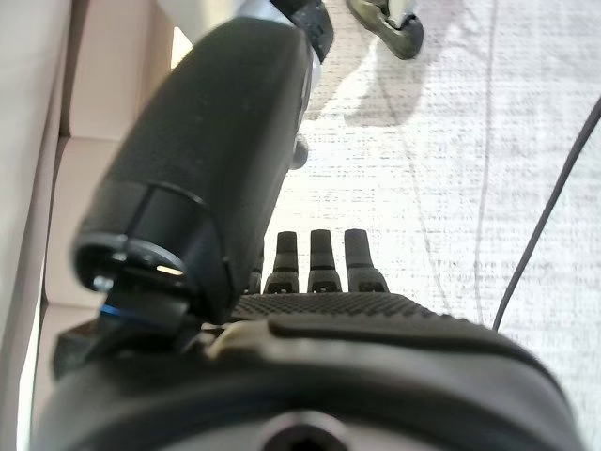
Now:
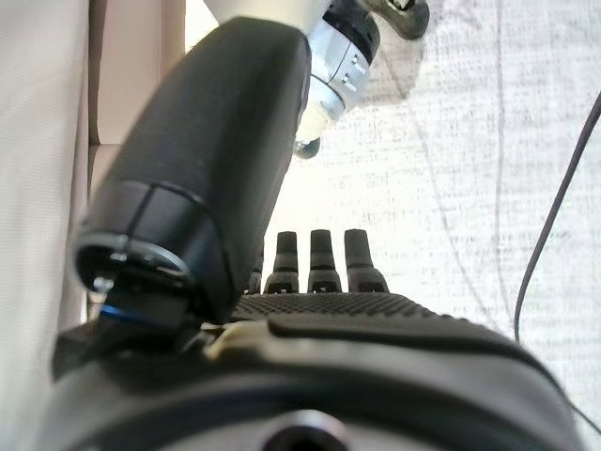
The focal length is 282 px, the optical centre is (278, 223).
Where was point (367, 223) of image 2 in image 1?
hidden
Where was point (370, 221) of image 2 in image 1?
hidden
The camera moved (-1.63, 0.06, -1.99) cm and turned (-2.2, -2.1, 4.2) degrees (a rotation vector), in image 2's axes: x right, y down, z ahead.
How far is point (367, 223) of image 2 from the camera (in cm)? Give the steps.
Same point in image 1: hidden, so can't triangulate
Depth by eye ≈ 58.2 cm
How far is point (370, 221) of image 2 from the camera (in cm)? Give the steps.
Same point in image 1: hidden, so can't triangulate
Depth by eye ≈ 58.0 cm
